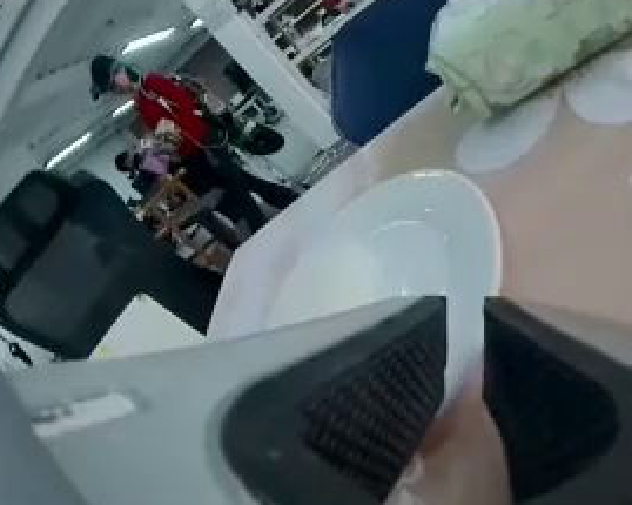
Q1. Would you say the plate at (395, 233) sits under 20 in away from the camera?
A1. yes

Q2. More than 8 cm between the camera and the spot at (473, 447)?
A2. yes

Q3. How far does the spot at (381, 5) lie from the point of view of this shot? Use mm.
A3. 609 mm

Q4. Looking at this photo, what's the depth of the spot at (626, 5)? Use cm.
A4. 9.9 cm

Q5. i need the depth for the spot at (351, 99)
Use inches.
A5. 27.6 in

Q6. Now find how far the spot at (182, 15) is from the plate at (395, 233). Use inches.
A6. 189.9 in

